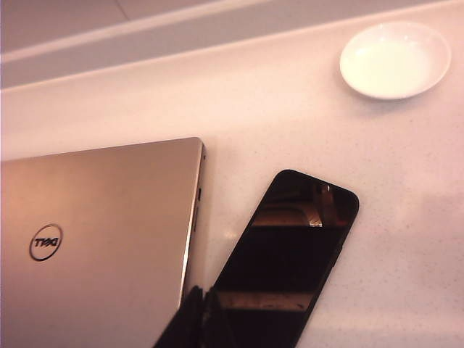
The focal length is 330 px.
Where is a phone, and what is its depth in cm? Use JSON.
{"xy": [290, 247], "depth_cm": 28.2}
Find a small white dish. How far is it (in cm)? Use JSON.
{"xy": [396, 58], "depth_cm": 34.9}
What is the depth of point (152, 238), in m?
0.312
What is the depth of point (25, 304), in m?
0.316
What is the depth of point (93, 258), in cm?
31.9
